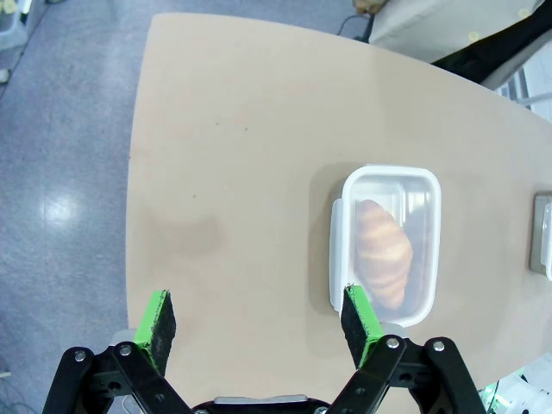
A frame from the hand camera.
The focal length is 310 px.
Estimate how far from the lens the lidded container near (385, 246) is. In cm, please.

Approx. 39.9 cm.

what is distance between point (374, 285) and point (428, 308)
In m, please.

Approx. 0.086 m.

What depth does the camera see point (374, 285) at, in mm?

Approx. 390 mm.

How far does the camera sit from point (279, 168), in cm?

Approx. 35.9 cm.

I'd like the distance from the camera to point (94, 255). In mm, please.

Approx. 1087 mm.

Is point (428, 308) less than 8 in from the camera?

No.

